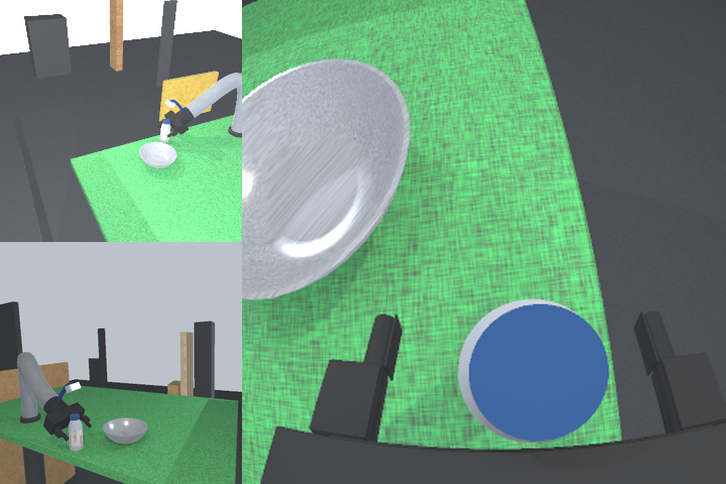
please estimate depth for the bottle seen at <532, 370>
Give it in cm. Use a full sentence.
The bottle seen at <532, 370> is at a depth of 7.2 cm.

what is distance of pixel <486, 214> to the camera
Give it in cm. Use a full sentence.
Pixel <486, 214> has a depth from the camera of 20.7 cm.

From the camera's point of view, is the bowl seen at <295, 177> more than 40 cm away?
no

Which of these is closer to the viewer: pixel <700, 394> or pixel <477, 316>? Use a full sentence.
Of pixel <477, 316> and pixel <700, 394>, the one nearer the lens is pixel <700, 394>.

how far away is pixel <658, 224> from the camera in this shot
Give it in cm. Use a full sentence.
The depth of pixel <658, 224> is 105.7 cm.

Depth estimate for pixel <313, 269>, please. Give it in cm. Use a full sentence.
Along the camera's viewing axis, pixel <313, 269> is 18.4 cm out.

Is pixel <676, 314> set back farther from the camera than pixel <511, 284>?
yes

